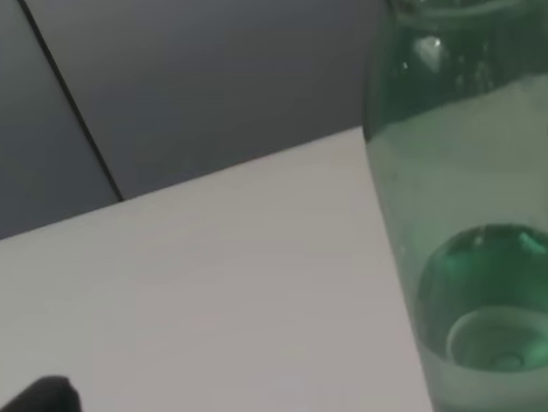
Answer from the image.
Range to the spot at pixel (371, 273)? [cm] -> 38.0 centimetres
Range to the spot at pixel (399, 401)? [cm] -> 32.2 centimetres
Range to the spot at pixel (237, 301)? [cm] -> 38.6 centimetres
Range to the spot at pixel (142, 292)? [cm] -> 40.6 centimetres
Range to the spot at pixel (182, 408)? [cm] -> 34.6 centimetres
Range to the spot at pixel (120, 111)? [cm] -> 58.8 centimetres
